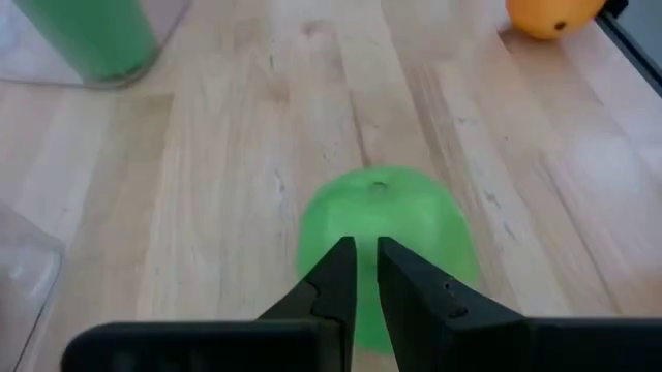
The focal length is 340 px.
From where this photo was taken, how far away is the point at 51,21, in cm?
23.8 cm
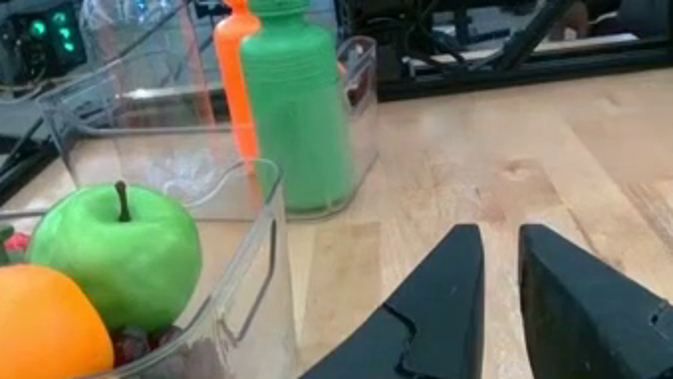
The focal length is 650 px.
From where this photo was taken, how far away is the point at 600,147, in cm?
56.6 cm
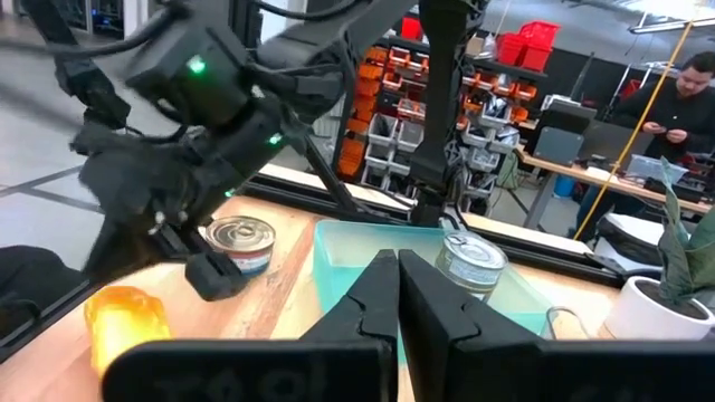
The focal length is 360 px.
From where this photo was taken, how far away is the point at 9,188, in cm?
196.8 cm
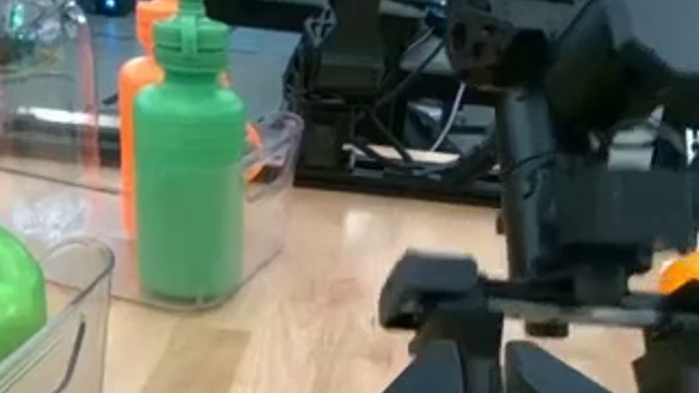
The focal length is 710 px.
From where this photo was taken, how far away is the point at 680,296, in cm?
32.2 cm
